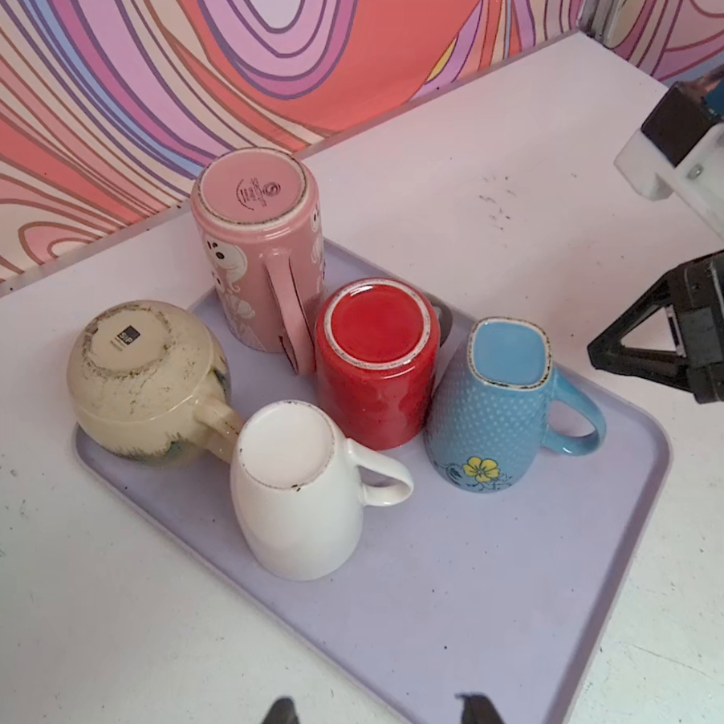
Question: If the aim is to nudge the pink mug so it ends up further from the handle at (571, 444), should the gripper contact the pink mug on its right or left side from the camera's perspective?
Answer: right

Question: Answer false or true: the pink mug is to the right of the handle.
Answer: false

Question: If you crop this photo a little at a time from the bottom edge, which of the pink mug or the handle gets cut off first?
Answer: the handle

